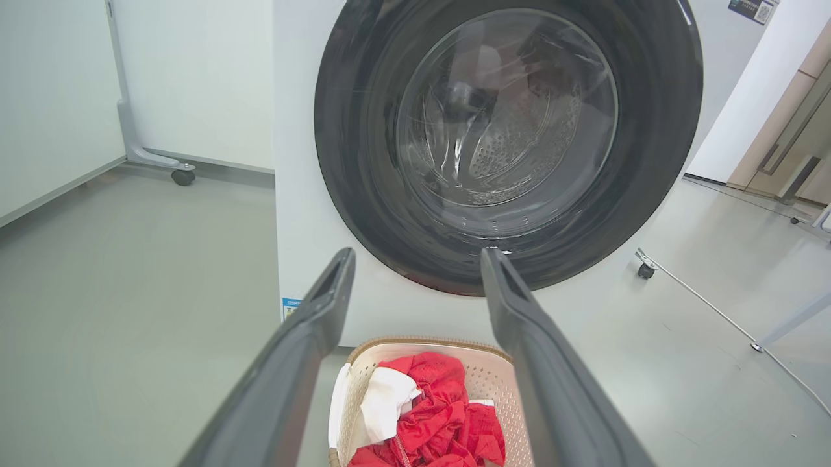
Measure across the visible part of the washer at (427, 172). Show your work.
Physical span: about 58.2 cm
Edge pixels: (276, 172), (682, 172)
Span in pixels = 682 - 276 = 406 px
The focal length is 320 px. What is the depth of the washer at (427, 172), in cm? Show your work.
Distance from the camera = focal length * physical span / span in pixels = 320 * 58.2 / 406 = 45.9 cm
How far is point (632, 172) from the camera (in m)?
0.460
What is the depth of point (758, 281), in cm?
151.2
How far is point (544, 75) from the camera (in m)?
0.416
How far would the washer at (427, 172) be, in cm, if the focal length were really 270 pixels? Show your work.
Distance from the camera = focal length * physical span / span in pixels = 270 * 58.2 / 406 = 38.7 cm
